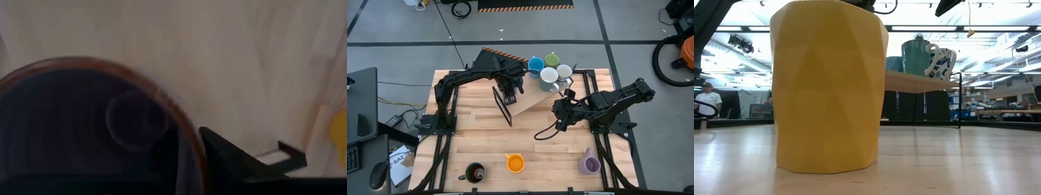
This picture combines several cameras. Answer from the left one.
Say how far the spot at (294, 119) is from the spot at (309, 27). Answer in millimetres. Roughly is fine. 149
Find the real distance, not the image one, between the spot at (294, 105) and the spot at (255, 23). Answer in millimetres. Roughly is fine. 150
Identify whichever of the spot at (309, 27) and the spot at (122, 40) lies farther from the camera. spot at (309, 27)
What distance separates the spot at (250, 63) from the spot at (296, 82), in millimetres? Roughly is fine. 214
